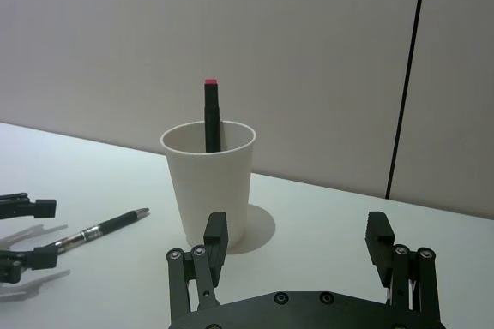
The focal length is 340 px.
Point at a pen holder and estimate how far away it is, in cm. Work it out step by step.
Pixel: (210, 182)
Opposite edges: (172, 181), (248, 185)
Apparent span = sqrt((248 - 172)^2 + (185 - 181)^2) = 76 px
Physical span: about 6.9 cm
Depth = focal length * physical span / apparent span = 340 * 6.9 / 76 = 30.9 cm
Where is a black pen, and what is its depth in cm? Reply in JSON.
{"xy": [88, 235], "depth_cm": 34.5}
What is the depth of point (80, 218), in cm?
38.2
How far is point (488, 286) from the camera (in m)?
0.299
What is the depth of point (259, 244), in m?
0.345
